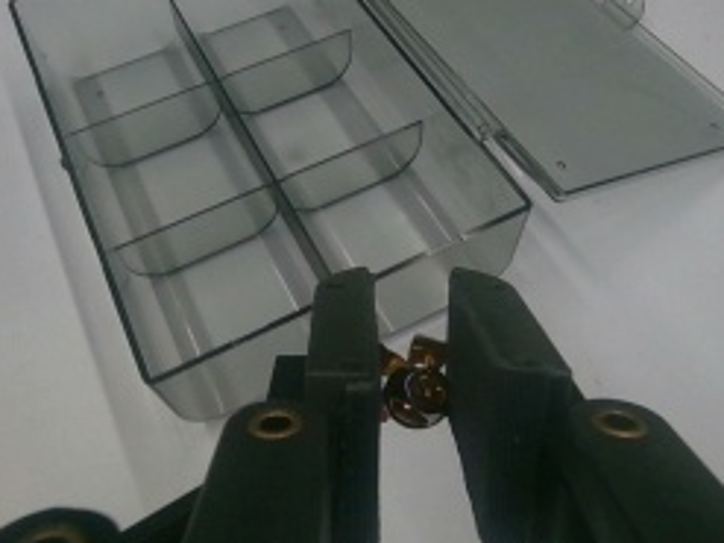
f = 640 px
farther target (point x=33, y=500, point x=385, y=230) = point x=385, y=230
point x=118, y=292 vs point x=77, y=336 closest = point x=118, y=292
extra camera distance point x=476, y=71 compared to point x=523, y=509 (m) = 0.211
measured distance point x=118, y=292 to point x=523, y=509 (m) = 0.140
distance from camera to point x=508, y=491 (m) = 0.075
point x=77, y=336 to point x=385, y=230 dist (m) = 0.119
